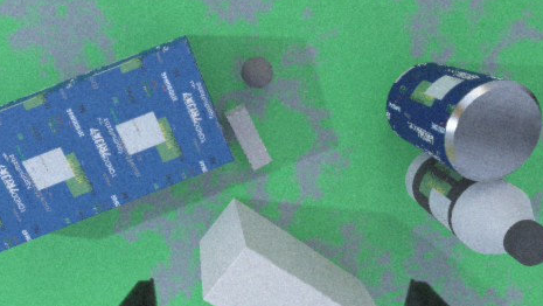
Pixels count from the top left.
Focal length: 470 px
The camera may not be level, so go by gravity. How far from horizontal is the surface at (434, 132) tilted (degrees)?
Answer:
90 degrees
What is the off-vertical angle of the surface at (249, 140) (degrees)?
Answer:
90 degrees
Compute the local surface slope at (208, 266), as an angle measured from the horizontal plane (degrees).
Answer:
90 degrees
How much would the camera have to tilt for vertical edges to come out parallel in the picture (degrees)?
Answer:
70 degrees
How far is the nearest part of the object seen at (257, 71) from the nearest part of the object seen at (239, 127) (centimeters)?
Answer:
1.7 cm
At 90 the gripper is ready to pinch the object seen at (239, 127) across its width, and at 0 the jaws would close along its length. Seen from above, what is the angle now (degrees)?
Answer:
64 degrees
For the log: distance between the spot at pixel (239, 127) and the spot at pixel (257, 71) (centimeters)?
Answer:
5.0 cm
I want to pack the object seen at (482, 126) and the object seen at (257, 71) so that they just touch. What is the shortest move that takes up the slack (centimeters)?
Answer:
10.8 cm
